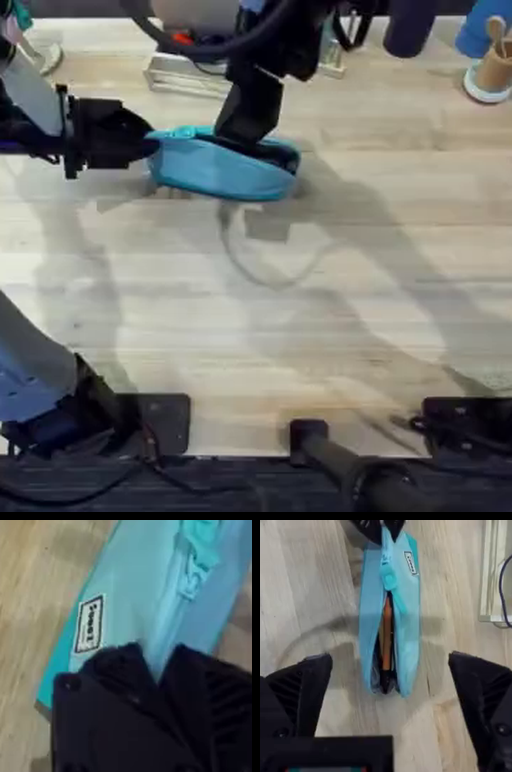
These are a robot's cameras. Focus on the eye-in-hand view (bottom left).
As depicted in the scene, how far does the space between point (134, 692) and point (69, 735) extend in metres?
0.029

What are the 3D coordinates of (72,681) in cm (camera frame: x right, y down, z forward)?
(-1.7, 1.1, 14.2)

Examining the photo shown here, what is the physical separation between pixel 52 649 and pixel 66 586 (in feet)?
0.171

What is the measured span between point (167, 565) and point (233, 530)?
0.046m

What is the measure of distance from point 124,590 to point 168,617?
0.035m

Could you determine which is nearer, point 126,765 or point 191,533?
point 126,765

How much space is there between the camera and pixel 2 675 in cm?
27.2

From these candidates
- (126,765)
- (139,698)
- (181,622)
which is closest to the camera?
(126,765)

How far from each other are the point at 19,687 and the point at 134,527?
0.379ft

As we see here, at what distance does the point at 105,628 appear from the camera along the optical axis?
22.9 centimetres

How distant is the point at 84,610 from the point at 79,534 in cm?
11.2

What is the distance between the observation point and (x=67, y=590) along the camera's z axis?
31.3cm

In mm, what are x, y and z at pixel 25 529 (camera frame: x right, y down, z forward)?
(-76, -89, 335)

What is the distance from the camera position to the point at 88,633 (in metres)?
0.237

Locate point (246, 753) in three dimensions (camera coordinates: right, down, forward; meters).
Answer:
(0.029, 0.026, 0.119)

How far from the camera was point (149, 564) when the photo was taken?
226 mm

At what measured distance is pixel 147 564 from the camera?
0.745ft

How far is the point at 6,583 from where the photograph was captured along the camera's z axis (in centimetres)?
30.7

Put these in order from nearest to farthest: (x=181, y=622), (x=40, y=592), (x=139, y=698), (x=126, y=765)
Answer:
1. (x=126, y=765)
2. (x=139, y=698)
3. (x=181, y=622)
4. (x=40, y=592)

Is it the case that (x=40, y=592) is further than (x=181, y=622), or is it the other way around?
(x=40, y=592)

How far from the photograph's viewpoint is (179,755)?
0.377 ft

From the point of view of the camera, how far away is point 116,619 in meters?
0.227

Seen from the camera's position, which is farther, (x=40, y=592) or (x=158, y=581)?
(x=40, y=592)
